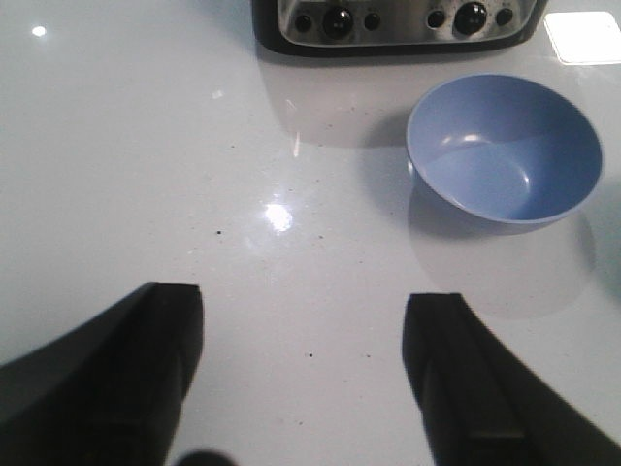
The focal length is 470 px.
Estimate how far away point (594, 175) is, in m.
0.323
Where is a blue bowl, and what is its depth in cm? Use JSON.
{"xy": [506, 154], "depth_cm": 39.0}
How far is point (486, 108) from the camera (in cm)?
38.5
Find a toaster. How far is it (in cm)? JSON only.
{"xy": [311, 28], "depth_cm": 42.2}
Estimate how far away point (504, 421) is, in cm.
7.3
